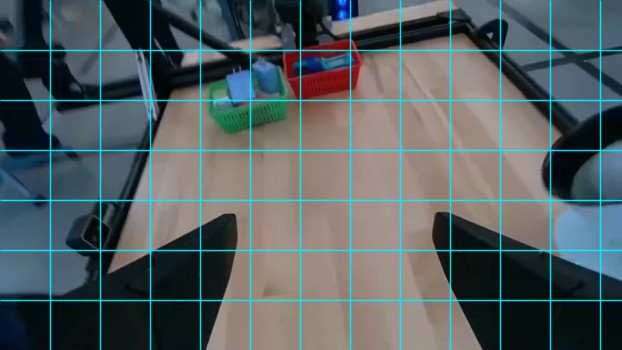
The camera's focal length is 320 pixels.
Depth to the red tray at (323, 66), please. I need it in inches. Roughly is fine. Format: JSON {"answer_in": 25}
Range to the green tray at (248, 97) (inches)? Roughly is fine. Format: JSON {"answer_in": 23}
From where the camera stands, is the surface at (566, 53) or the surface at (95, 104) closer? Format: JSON {"answer": "surface at (95, 104)"}
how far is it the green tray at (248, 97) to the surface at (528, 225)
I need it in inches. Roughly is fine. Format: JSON {"answer_in": 19}
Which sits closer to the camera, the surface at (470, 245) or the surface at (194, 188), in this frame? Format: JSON {"answer": "surface at (470, 245)"}
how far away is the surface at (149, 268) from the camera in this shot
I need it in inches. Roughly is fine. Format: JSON {"answer_in": 3}
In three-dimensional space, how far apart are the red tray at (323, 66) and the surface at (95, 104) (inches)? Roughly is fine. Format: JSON {"answer_in": 23}
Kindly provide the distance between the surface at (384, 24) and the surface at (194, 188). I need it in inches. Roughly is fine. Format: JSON {"answer_in": 24}
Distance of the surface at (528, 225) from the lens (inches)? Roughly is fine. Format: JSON {"answer_in": 16}
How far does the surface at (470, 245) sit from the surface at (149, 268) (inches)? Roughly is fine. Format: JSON {"answer_in": 3}
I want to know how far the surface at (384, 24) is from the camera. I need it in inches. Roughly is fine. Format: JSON {"answer_in": 31}
